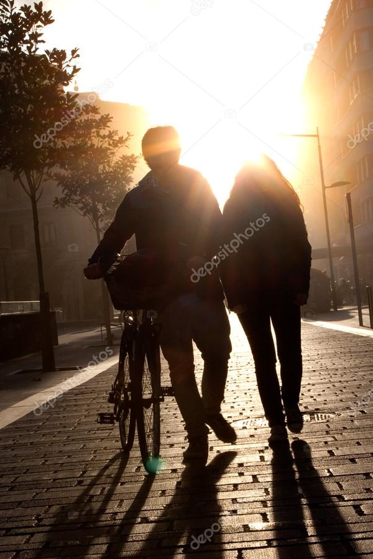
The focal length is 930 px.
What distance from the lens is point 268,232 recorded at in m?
6.08

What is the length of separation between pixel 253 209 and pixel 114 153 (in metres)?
17.2

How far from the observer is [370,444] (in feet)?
19.3

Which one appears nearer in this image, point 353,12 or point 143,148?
point 143,148

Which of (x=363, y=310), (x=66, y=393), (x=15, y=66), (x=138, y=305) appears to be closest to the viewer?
(x=138, y=305)

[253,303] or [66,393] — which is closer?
[253,303]

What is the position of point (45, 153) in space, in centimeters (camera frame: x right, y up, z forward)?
(-244, 218, 1620)

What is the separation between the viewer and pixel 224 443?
643 cm

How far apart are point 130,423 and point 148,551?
2063mm

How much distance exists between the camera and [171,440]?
685 cm

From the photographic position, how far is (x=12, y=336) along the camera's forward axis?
74.1ft

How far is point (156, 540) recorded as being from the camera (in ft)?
13.3

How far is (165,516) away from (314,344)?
502 inches

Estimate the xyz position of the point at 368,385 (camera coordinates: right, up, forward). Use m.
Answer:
(1.81, -1.05, 9.21)

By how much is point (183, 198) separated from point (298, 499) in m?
2.03

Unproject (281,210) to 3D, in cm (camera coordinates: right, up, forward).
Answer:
(62, 45, 613)

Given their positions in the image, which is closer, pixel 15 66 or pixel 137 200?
pixel 137 200

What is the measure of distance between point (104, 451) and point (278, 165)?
234cm

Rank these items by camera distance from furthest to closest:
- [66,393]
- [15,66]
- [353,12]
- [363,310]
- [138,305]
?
[353,12]
[363,310]
[15,66]
[66,393]
[138,305]

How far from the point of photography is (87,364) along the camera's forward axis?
1708cm

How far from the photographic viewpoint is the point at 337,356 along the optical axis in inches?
531

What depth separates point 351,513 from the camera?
419 centimetres

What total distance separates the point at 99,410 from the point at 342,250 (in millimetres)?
50008
